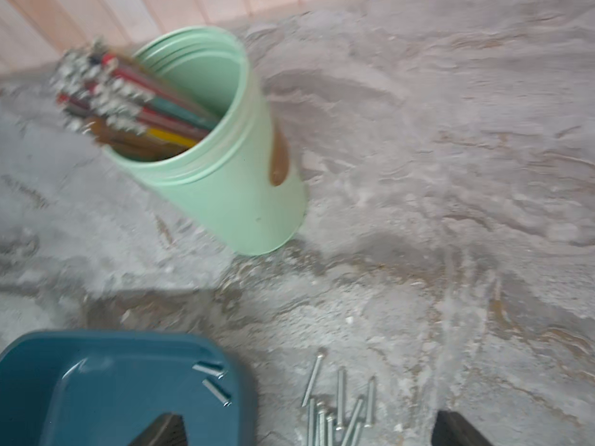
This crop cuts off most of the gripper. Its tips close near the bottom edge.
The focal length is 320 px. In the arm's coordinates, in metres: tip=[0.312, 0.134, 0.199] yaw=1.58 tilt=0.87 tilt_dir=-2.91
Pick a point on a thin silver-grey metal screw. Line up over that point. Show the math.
Thin silver-grey metal screw: pixel (321, 352)
Going straight down, the gripper lands at: (370, 401)
Error right in the picture ≈ -0.041 m
Error up in the picture ≈ 0.036 m
Picture right, in the arm's axes = (cos(yaw), sin(yaw)) = (cos(1.58), sin(1.58)) = (-0.009, 1.000)
Picture up, in the arm's axes = (-sin(yaw), cos(yaw)) = (-1.000, -0.009)
Move = error right × picture right + error up × picture up = -0.041 × (-0.009, 1.000) + 0.036 × (-1.000, -0.009) = (-0.036, -0.041) m
New position = tip + move = (0.312, 0.134) + (-0.036, -0.041) = (0.276, 0.093) m
Distance to move = √((-0.036)² + (-0.041)²) = 0.055 m
Lined up before moving (within 0.02 m)? 0.055 ≥ 0.02, so no
